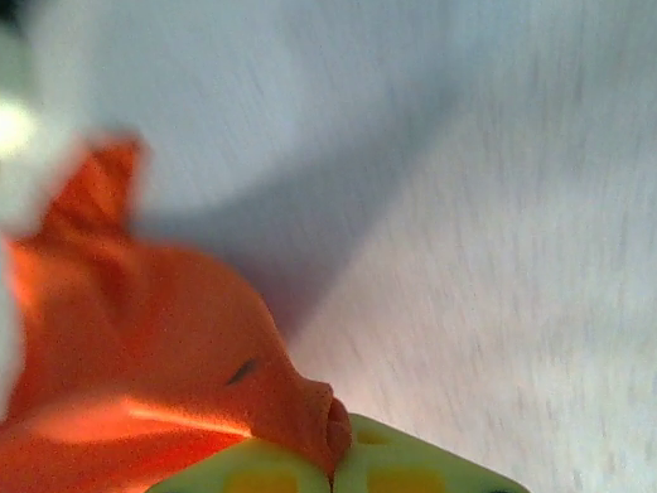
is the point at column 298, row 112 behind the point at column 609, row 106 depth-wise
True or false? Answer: true
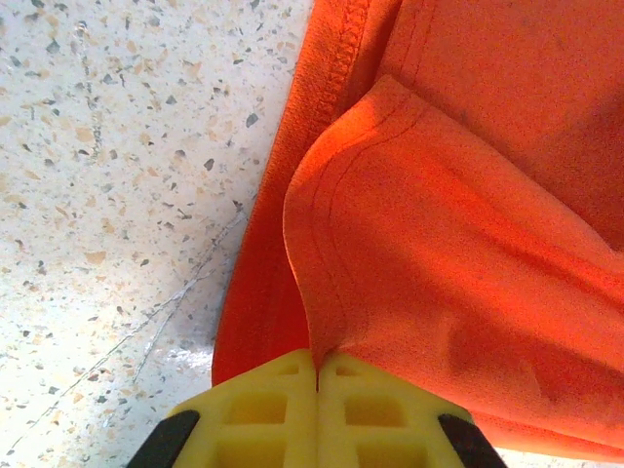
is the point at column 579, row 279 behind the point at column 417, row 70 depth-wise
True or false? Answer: true
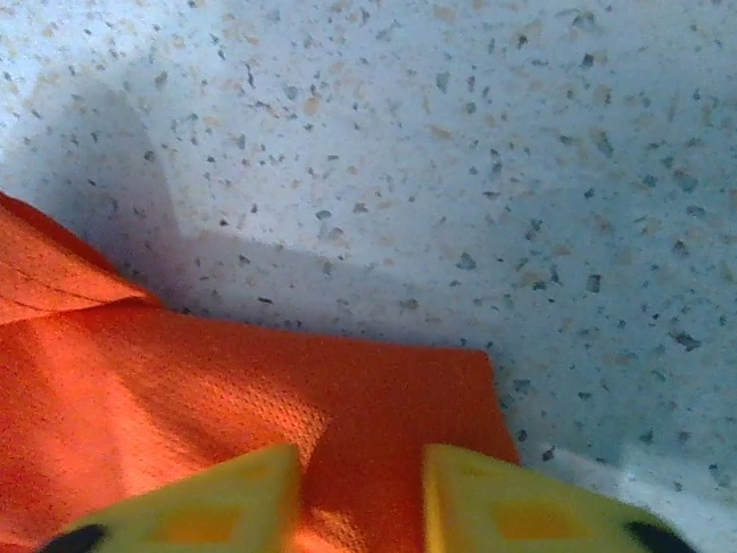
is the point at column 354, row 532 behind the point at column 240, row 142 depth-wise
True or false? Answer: false
